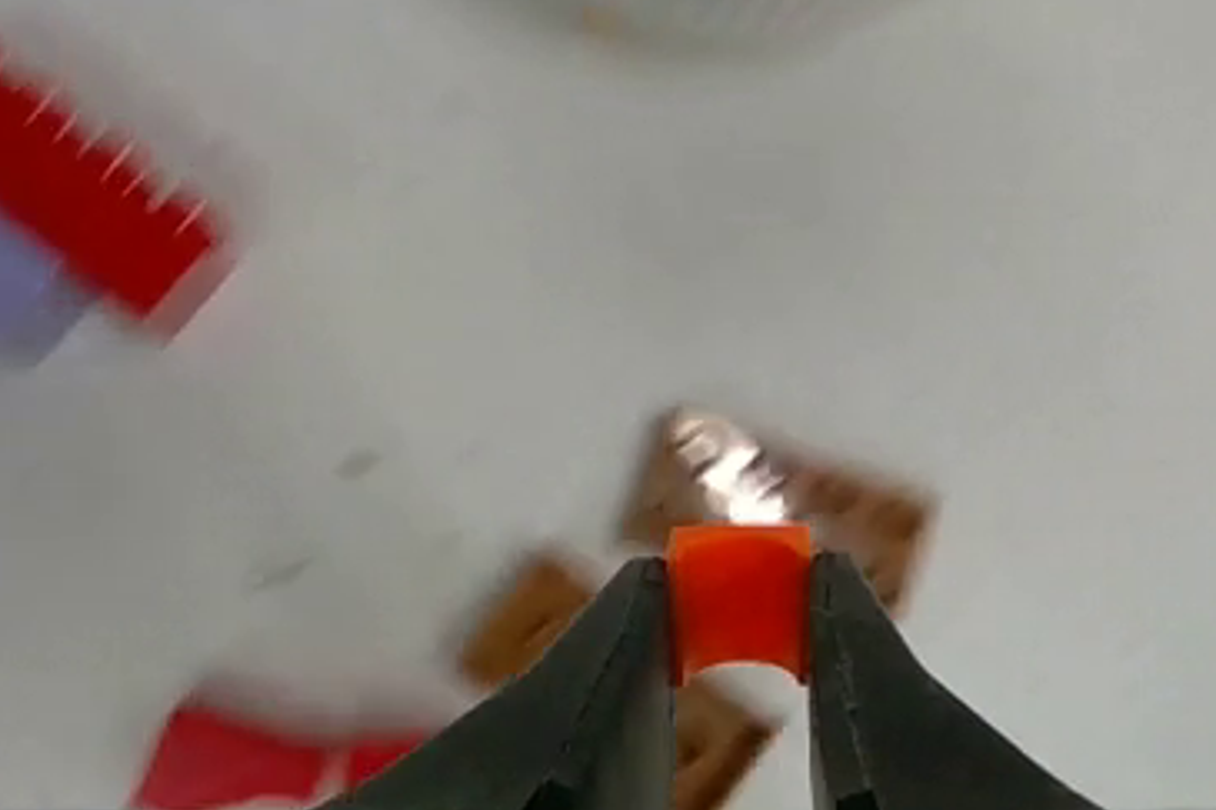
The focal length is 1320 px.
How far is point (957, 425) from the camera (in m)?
0.309
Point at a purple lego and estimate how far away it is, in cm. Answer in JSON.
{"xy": [1, 288], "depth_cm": 22.9}
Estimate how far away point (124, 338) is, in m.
0.261
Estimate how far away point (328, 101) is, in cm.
27.4
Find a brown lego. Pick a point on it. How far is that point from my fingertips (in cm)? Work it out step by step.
Where the fingertips would meet: pixel (743, 586), depth: about 14.9 cm
Brown lego: pixel (551, 591), depth: about 27.9 cm
Forward = object depth - fingertip depth = 27.9 - 14.9 = 13.0 cm
Right of the fingertips: about -4.5 cm
Down from the fingertips: about 1.8 cm
Straight-line distance = sqrt(forward^2 + right^2 + down^2) = sqrt(13.0^2 + (-4.5)^2 + 1.8^2) = 13.9 cm
